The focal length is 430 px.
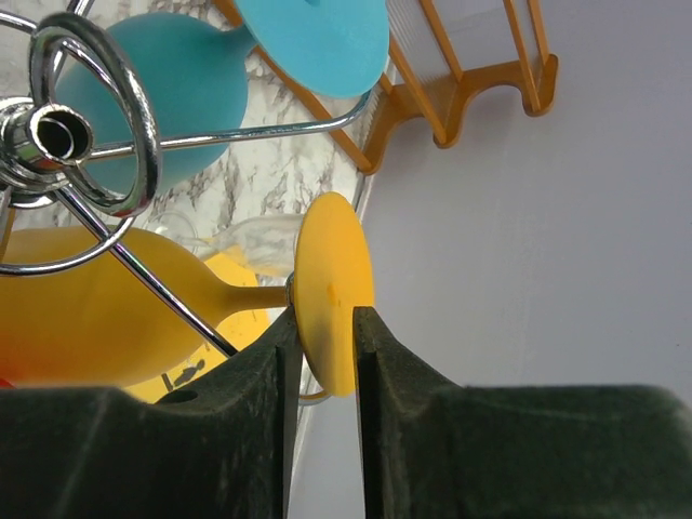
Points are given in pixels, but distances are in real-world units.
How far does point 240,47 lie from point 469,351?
0.510 meters

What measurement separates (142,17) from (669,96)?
2.160 ft

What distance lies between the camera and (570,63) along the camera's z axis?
0.664 m

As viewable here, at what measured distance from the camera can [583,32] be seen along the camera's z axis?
0.670 meters

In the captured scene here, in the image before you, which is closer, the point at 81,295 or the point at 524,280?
the point at 81,295

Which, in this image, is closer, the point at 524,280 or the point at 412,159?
the point at 524,280

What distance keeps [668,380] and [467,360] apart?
22.8cm

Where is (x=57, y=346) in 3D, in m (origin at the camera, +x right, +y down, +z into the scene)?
(-0.116, 0.034, 0.168)

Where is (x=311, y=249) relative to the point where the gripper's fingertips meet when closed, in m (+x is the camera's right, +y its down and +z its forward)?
(-0.005, -0.022, -0.004)

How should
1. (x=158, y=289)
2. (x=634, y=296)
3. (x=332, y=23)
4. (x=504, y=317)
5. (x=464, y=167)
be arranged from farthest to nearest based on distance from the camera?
(x=464, y=167) > (x=504, y=317) > (x=634, y=296) > (x=332, y=23) > (x=158, y=289)

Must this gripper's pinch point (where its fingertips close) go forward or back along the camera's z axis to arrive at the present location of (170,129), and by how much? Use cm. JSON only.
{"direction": "forward", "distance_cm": 4.5}

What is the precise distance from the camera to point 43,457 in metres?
0.031

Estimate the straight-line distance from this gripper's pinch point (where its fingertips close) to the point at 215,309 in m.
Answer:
0.054

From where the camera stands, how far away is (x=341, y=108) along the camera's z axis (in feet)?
2.321

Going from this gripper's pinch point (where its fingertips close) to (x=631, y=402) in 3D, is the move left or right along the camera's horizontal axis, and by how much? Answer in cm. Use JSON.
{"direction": "right", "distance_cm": 3.0}

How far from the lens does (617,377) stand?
1.620ft

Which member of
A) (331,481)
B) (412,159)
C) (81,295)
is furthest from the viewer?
(412,159)

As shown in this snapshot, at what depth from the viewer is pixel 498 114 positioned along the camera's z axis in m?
0.703

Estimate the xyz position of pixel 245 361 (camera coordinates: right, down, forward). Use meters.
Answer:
(-0.023, 0.022, 0.094)

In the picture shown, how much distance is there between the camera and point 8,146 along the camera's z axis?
8.3 cm

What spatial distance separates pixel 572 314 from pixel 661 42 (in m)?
0.413

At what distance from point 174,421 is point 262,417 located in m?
0.041

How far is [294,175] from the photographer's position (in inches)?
24.65

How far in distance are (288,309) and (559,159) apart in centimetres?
61.0

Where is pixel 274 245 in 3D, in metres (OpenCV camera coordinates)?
(-0.098, -0.021, 0.568)

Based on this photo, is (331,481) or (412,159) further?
(412,159)

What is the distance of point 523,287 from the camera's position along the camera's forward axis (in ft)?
1.928
